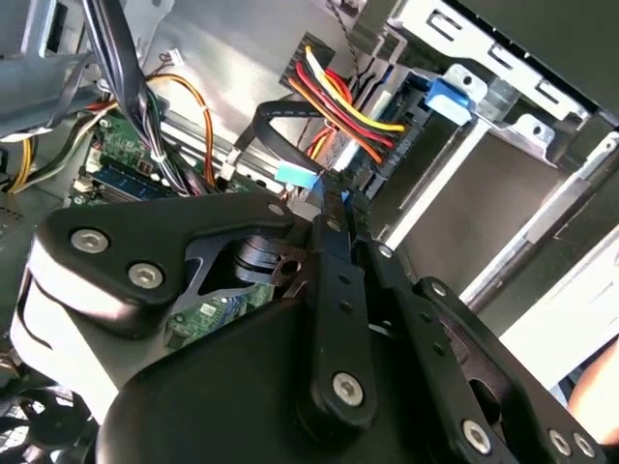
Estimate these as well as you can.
Is the separation between pixel (471, 47) and the camera under 30 centimetres?
yep
Is the separation between the black plug near (393, 147) and the camera under 9 centimetres?
nope
Is the separation between pixel (297, 24) and the camera under 53 centimetres?
yep
Is the separation between pixel (31, 130) and the camera under 52 centimetres?
yep
Is the separation between pixel (412, 172) and the camera under 39 centimetres?
yep
Is the separation between pixel (265, 228) and the camera under 20 centimetres?
yep
